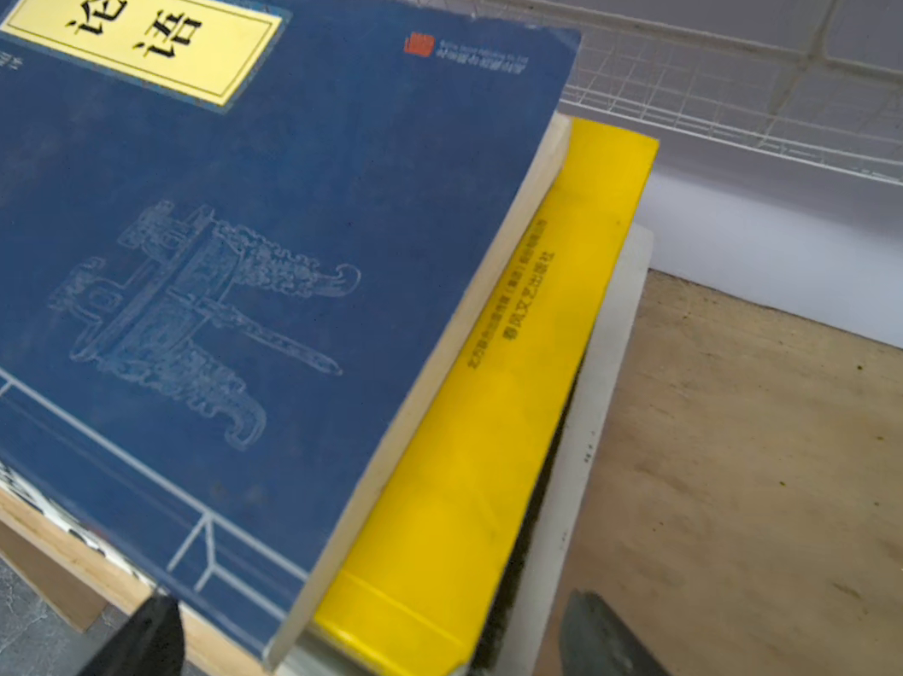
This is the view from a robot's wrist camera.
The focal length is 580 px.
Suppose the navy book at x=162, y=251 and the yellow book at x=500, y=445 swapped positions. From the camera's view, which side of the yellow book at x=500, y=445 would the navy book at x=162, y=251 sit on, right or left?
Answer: Right
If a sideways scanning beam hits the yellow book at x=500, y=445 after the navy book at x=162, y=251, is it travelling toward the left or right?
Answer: Right
